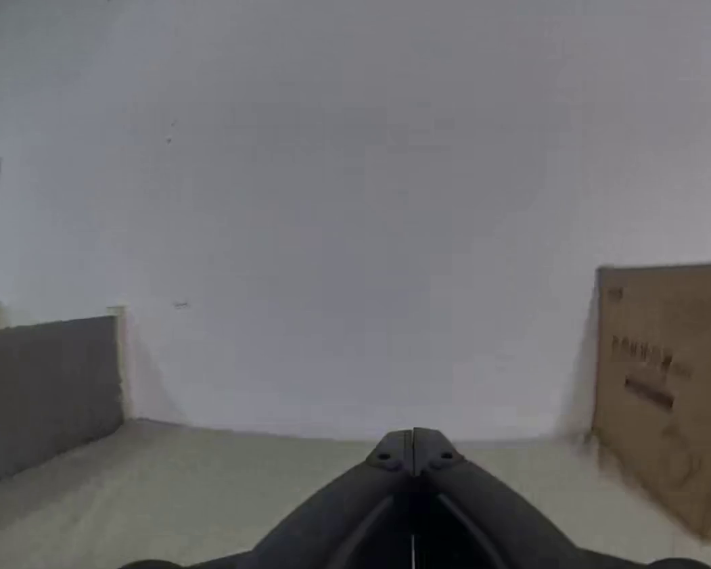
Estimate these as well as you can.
Query: How far is the spot at pixel 255,145 from where the picture was taken? Report lengths in cm. Answer in a sentence.
Result: The z-distance from the camera to the spot at pixel 255,145 is 110.9 centimeters.
Query: Which is farther out, the spot at pixel 542,268 or the spot at pixel 87,174? Answer in a sentence.
Result: Looking at the spot at pixel 542,268 and the spot at pixel 87,174, the one further back is the spot at pixel 87,174.
Query: Pick the nearer of the spot at pixel 662,160 and the spot at pixel 124,421. Answer in a sentence.
Result: For the spot at pixel 662,160 versus the spot at pixel 124,421, closer to the camera is the spot at pixel 662,160.
Query: What's the distance to the spot at pixel 98,201 from the camera position? Report lengths in cm. Answer in a sentence.
Result: Along the camera's viewing axis, the spot at pixel 98,201 is 122.0 centimeters out.
